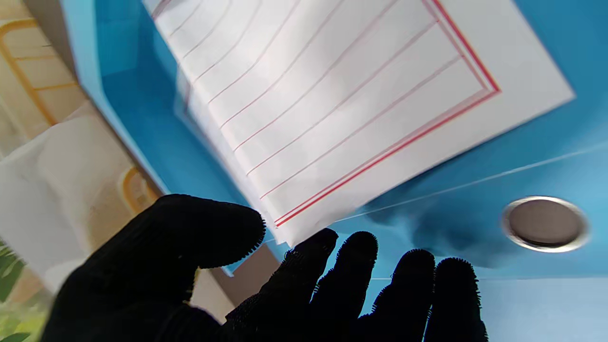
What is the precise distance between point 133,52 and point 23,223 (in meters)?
0.342

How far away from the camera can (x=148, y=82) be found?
0.234m

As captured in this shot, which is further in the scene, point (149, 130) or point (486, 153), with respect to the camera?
point (149, 130)

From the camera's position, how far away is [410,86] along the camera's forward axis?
111 millimetres

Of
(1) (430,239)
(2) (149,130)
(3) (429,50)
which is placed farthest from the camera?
(2) (149,130)

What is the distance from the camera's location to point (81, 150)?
436 mm

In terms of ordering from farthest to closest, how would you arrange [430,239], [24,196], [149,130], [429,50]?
1. [24,196]
2. [149,130]
3. [430,239]
4. [429,50]

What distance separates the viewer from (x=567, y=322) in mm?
128

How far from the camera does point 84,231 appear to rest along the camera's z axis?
41.1 cm

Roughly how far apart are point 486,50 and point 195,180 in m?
0.228

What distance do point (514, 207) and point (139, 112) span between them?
0.269 m

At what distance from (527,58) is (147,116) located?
25.5cm

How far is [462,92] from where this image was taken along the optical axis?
0.333 ft

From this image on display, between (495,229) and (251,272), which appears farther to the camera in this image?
(251,272)

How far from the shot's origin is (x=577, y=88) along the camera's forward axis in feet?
0.271

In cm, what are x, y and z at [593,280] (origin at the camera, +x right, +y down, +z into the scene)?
(12.9, 4.3, 11.0)

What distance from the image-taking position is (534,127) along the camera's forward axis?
0.095 m

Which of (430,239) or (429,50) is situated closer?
(429,50)

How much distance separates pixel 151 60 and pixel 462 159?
0.245 m

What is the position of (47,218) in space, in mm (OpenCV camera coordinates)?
(-373, 55, 384)

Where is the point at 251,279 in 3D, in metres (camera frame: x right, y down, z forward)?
(-0.072, 0.155, 0.414)

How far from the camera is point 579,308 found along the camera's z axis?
120 mm
